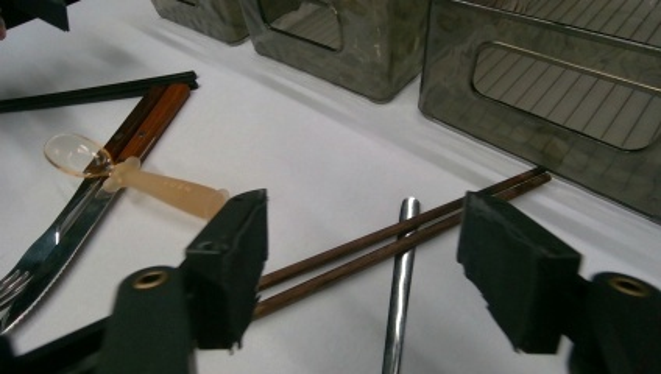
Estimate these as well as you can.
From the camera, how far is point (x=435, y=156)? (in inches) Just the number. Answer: 8.0
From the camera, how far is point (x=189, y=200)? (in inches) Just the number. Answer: 7.4
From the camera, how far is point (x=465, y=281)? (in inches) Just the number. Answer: 6.1
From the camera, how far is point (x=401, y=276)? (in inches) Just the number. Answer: 6.3
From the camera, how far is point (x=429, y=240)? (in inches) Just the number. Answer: 6.7
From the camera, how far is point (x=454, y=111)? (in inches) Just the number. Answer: 8.0
